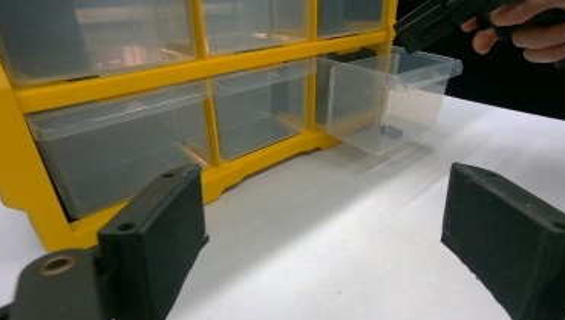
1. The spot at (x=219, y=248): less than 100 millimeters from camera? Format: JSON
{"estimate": false}
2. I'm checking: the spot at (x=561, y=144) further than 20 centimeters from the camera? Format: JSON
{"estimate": true}
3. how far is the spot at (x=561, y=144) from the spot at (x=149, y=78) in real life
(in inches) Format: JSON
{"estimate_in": 18.4}
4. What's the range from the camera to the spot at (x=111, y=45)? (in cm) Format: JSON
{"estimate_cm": 21.7}
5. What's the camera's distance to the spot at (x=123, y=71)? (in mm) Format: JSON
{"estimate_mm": 226}
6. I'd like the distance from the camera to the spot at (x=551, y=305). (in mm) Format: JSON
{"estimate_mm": 68}
